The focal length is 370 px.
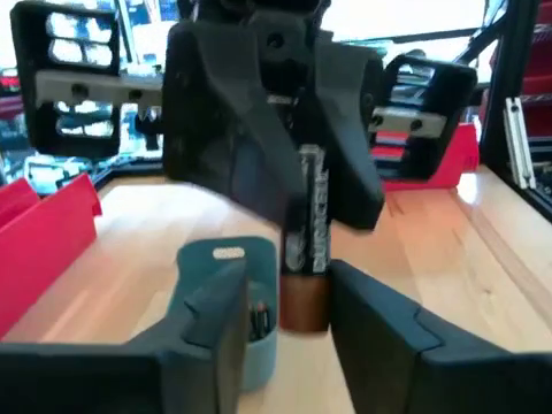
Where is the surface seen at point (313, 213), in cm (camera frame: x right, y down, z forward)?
(0.9, 0.2, 9.4)

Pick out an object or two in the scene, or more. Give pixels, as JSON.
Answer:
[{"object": "grey-blue tray", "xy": [229, 263]}]

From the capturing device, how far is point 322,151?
0.349ft

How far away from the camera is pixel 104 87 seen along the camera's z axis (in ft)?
0.450

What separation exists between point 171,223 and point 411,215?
0.365 metres

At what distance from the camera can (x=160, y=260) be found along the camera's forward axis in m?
0.493

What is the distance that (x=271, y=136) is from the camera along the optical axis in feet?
0.342

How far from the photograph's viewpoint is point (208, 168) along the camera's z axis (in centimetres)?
13.2

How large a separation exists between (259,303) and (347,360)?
320 mm

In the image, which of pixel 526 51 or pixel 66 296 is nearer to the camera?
pixel 66 296

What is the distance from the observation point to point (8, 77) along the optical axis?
200.8cm

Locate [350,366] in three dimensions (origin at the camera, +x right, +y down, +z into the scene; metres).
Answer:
(0.017, 0.036, 0.086)

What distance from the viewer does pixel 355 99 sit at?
13.0 centimetres

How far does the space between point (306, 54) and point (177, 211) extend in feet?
1.696

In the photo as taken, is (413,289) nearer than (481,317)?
No

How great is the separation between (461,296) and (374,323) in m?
0.374

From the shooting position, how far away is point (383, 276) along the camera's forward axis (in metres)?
0.434

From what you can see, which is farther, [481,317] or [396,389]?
[481,317]
